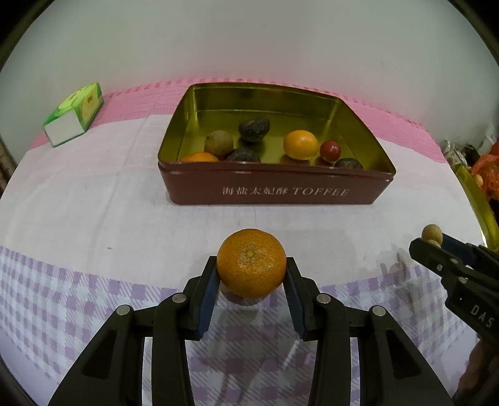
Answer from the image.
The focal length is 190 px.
How far are the small red fruit at pixel column 330, row 150 and the orange fruit at pixel column 299, row 144 from each other in cm? Roughly is fine. Digits only.
4

To pick up the brownish round fruit at pixel column 219, row 143, how wide is it across in cm? Roughly is fine. Digits only.
3

Let me know the depth of the orange fruit at pixel column 299, row 144. Give it in cm. Roughly is fine. Digits only.
20

